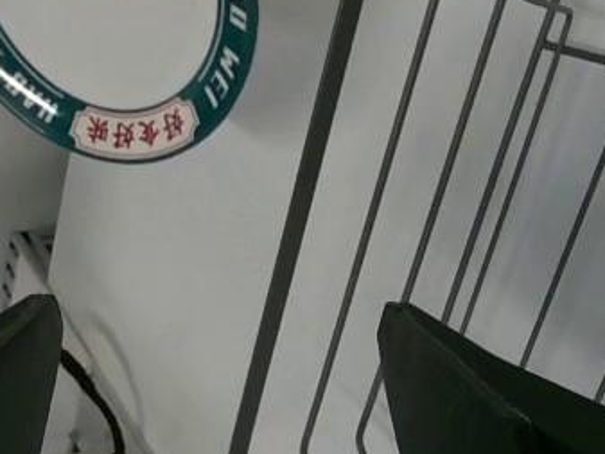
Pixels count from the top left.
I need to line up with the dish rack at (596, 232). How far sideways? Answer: right: 15.1 centimetres
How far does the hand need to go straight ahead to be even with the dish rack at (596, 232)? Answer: 9.6 centimetres
